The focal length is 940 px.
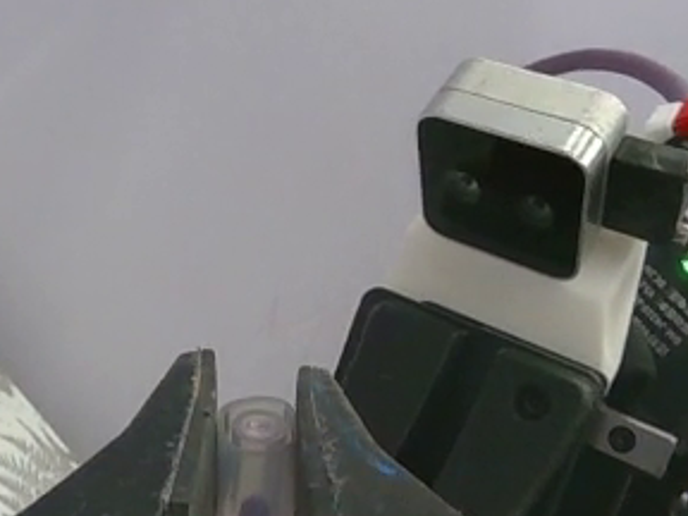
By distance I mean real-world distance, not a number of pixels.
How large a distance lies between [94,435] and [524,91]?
0.66 metres

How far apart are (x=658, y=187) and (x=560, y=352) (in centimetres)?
4.4

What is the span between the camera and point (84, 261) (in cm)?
79.0

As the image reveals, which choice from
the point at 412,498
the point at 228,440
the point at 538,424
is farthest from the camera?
the point at 538,424

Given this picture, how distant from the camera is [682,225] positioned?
21.8 cm

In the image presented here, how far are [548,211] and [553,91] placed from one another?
0.03 metres

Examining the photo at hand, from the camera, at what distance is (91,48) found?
785mm

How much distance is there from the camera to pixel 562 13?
0.75 m

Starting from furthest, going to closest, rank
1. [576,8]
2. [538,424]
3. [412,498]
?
[576,8]
[538,424]
[412,498]

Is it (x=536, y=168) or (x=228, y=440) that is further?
(x=536, y=168)

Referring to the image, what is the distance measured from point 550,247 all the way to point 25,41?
0.68 metres

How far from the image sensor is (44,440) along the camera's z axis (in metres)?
0.73

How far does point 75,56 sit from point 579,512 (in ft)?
2.20

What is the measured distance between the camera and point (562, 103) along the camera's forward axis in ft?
0.70

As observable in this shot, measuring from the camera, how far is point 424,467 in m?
0.21

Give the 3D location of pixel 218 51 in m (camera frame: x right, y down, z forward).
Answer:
(-0.105, -0.172, 0.777)

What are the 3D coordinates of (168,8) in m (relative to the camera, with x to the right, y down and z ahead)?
(-0.148, -0.209, 0.779)

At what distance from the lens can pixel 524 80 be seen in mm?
219

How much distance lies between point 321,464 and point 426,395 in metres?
0.11

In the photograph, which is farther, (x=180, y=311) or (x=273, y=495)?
(x=180, y=311)

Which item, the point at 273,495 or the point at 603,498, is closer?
the point at 273,495

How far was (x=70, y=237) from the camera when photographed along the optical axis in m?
0.79

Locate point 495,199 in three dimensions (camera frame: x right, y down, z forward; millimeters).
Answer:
(35, -13, 220)
